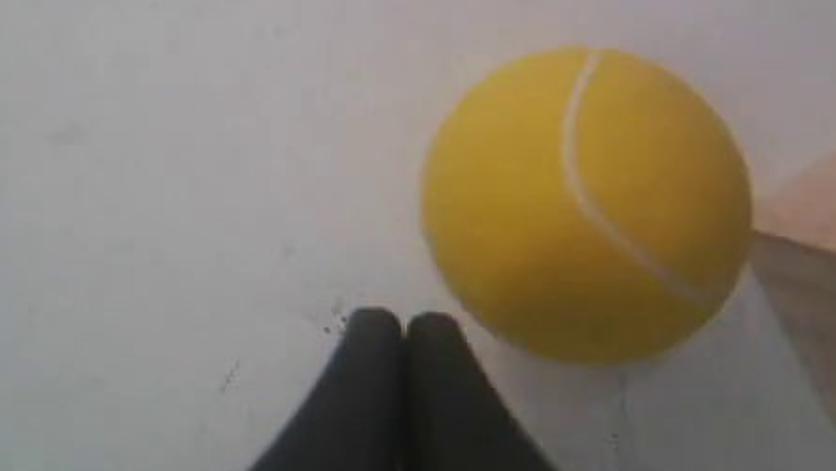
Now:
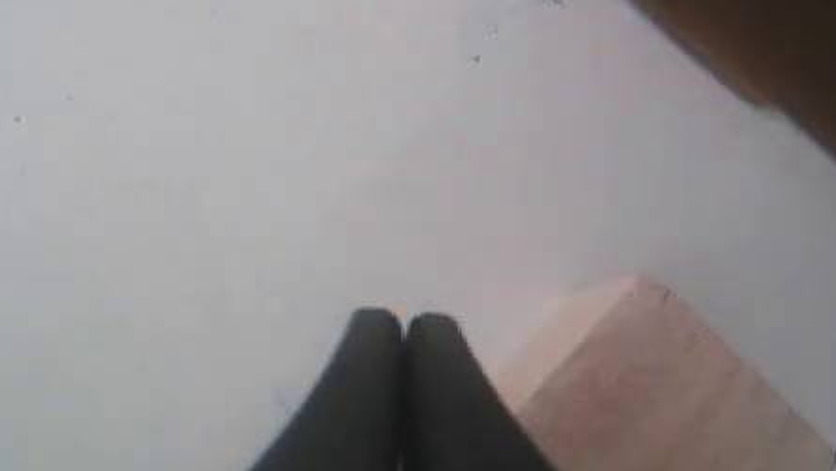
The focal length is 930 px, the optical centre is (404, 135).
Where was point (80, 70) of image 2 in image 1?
out of view
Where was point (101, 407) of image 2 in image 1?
[358, 68]
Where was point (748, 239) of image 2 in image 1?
out of view
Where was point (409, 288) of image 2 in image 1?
[755, 26]
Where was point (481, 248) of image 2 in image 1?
out of view
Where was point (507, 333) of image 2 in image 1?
out of view
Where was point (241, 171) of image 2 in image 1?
out of view
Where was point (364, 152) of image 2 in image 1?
out of view
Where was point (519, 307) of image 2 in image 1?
out of view
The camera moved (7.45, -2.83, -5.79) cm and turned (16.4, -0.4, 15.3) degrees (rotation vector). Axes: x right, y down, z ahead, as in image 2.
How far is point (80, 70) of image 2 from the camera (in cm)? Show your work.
In image 1: out of view, so can't triangulate
Estimated depth ≈ 26.7 cm
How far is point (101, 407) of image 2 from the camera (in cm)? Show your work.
In image 1: (358, 68)
Lens distortion: small
Corrected for the turn = (358, 68) rotated by (-16.4, 0.4, -15.3) degrees = (383, 348)
Parallax in x = 383 - 101 = 282 px
Pixels from centre = 383 - 404 = -21 px
Depth = (focal length · move right - pixels from centre · move ahead) / parallax = (930 · 7.45 - (-21) · (-5.79)) / 282 = (6928.5 - 121.59) / 282 = 6806.91 / 282 = 24.1 cm
